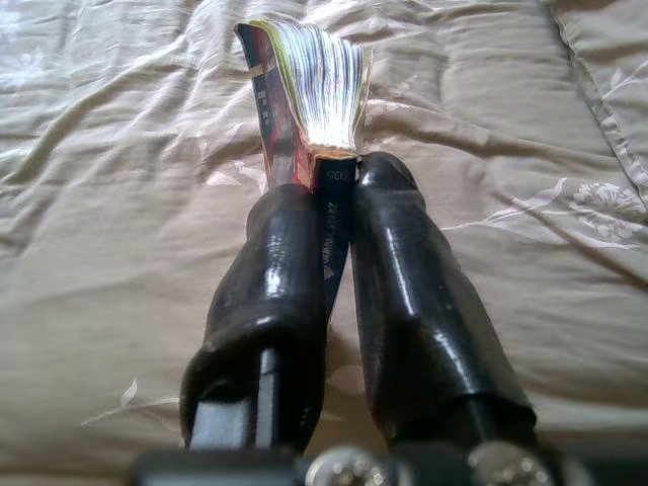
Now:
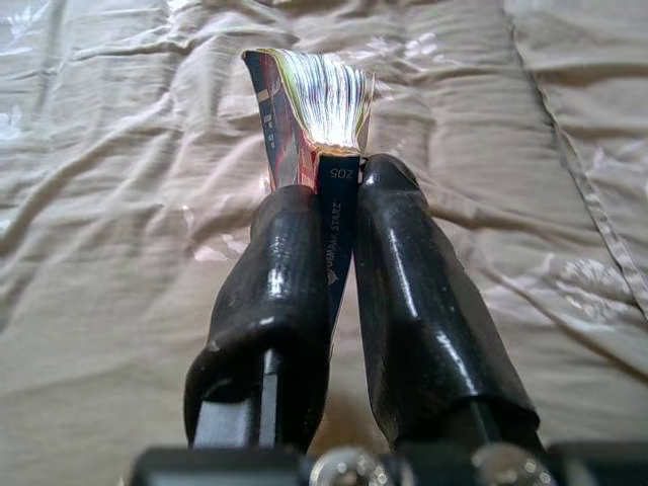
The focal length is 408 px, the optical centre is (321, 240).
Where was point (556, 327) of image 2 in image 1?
[569, 246]
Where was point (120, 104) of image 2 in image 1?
[137, 44]
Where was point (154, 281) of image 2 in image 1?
[167, 203]
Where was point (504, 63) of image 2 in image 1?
[520, 1]
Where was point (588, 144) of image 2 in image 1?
[606, 66]
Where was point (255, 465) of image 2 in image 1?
on the gripper
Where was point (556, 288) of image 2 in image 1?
[569, 209]
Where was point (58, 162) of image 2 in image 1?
[77, 97]
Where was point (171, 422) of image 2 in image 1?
[182, 329]
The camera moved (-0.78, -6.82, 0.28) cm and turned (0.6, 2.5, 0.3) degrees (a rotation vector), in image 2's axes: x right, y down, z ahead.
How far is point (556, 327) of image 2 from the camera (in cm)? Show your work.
Match in image 1: (569, 246)
Lens distortion: small
Corrected for the turn = (569, 246) rotated by (-0.6, -2.5, -0.3) degrees = (545, 249)
Parallax in y = 249 − 327 = -78 px
Pixels from centre = 249 − 240 = 9 px
Depth = (focal length × move down − pixels from centre × move ahead) / parallax = (408 × (-6.82) − 9 × 0.28) / (-78) = (-2782.56 − 2.52) / (-78) = -2785.08 / (-78) = 35.7 cm
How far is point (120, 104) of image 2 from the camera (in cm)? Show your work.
Match in image 1: (137, 44)
Lens distortion: small
Corrected for the turn = (137, 44) rotated by (-0.6, -2.5, -0.3) degrees = (115, 46)
Parallax in y = 46 − 104 = -58 px
Pixels from centre = 46 − 240 = -194 px
Depth = (focal length × move down − pixels from centre × move ahead) / parallax = (408 × (-6.82) − (-194) × 0.28) / (-58) = (-2782.56 − (-54.32)) / (-58) = -2728.24 / (-58) = 47.0 cm
